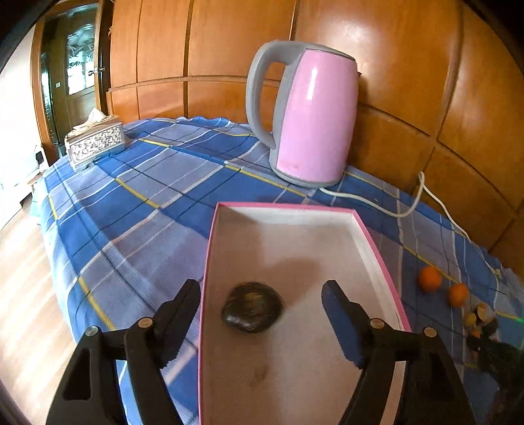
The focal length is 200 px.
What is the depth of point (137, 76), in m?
0.601
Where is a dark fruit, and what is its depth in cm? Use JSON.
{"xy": [252, 307], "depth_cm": 15.1}
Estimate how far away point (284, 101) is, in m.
0.264
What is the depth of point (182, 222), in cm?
25.4
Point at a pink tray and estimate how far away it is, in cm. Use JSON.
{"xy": [373, 250], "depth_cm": 21.1}
